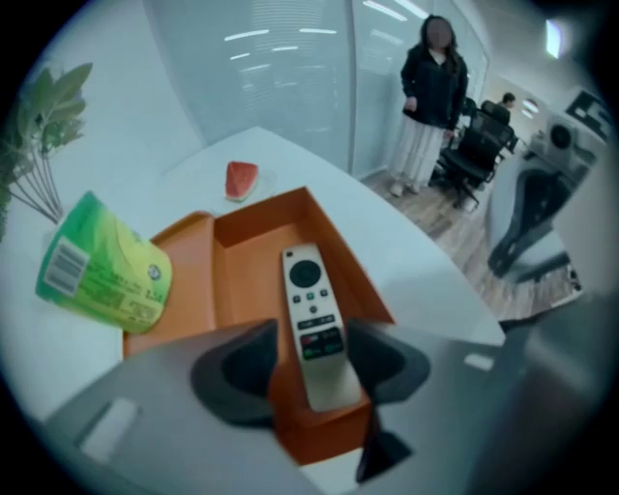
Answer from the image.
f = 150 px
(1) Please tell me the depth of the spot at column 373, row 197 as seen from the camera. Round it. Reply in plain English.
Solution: 23 centimetres from the camera.
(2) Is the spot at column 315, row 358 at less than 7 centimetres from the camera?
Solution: No.
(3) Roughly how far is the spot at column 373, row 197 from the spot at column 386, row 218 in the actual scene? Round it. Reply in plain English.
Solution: About 5 centimetres.
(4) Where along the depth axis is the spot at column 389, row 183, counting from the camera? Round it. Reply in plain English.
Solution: The spot at column 389, row 183 sits about 143 centimetres away.
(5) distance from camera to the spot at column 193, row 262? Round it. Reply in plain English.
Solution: It's 12 centimetres away.
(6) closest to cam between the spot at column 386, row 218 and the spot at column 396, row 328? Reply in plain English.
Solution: It looks like the spot at column 396, row 328 is nearer.
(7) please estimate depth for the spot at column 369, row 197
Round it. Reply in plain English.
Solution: Roughly 23 centimetres.
